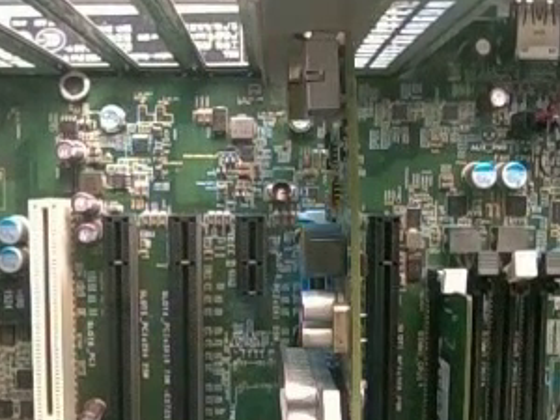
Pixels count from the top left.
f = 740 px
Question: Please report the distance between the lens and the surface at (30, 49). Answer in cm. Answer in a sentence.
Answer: It's 19.4 cm away.

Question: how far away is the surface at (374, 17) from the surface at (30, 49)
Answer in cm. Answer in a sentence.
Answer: My estimate is 9.7 cm.

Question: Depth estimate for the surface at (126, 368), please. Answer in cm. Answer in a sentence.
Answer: The surface at (126, 368) sits about 23.1 cm away.

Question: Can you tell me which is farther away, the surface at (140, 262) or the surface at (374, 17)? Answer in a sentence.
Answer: It's the surface at (140, 262).

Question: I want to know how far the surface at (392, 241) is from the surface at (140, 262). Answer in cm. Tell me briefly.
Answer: Straight line: 7.9 cm.

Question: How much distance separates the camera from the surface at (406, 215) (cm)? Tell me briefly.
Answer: About 23.2 cm.

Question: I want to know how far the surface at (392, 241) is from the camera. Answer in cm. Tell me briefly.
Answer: 22.7 cm, roughly.

